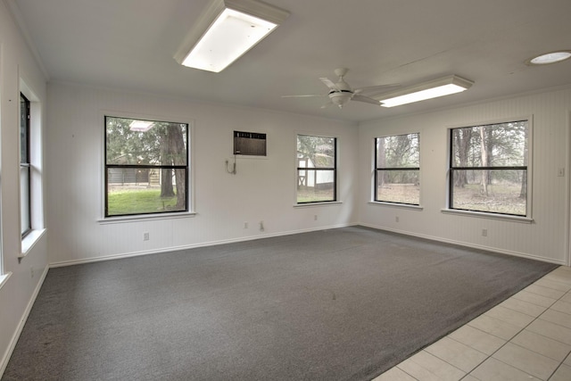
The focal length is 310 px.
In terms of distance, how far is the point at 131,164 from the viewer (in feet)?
15.1

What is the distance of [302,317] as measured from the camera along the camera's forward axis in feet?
8.90

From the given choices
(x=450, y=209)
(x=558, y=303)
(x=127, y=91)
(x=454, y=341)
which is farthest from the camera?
(x=450, y=209)

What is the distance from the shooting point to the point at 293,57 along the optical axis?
318 centimetres

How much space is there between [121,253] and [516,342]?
473cm

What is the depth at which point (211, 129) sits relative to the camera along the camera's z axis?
5211mm

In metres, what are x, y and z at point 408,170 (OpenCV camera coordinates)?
(2.53, -0.40, 6.30)

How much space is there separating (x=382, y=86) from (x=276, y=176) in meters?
2.79

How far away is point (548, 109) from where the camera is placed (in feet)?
14.3

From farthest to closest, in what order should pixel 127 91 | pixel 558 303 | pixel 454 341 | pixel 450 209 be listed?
pixel 450 209
pixel 127 91
pixel 558 303
pixel 454 341

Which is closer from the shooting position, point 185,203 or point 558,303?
point 558,303

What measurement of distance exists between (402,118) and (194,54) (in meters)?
4.67

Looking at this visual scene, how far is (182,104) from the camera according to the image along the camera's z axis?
4934mm

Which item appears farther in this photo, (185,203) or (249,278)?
(185,203)

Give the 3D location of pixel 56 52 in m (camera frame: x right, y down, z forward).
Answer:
(-2.34, -1.41, 3.13)

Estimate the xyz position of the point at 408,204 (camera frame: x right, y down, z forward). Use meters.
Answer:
(2.53, 0.29, 6.29)

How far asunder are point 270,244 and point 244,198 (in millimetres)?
960

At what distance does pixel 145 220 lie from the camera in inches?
185

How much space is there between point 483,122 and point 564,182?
4.62 feet

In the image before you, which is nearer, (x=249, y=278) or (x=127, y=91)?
(x=249, y=278)

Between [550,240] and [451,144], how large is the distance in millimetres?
2114

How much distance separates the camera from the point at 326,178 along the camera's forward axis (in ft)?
22.7

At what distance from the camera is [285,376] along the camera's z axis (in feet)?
6.36
